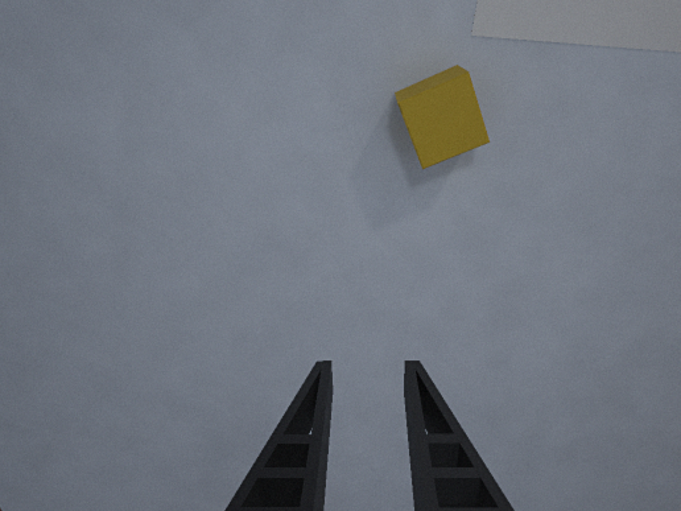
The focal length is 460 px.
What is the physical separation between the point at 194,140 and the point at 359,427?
0.407 meters

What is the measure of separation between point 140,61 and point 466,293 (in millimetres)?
389

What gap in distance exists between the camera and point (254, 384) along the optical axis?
1.916 feet

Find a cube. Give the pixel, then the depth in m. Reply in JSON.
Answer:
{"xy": [442, 116], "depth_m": 0.363}

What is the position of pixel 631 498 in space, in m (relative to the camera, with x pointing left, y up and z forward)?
(-0.421, -0.351, 0.641)

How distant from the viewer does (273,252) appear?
19.51 inches

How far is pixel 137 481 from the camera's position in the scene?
68.5 cm

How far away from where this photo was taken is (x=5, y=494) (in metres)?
0.717

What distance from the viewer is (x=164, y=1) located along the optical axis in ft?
1.292

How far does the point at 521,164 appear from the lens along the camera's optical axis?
43.4 cm

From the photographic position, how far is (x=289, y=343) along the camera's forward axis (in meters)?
0.550

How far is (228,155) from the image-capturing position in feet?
1.476

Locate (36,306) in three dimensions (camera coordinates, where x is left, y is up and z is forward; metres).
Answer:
(0.350, -0.060, 0.549)
